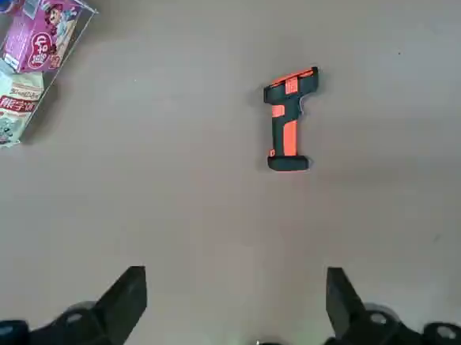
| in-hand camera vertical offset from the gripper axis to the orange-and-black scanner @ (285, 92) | 142 mm up |
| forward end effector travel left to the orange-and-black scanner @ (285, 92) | 414 mm |
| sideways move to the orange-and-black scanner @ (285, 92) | 57 mm right |
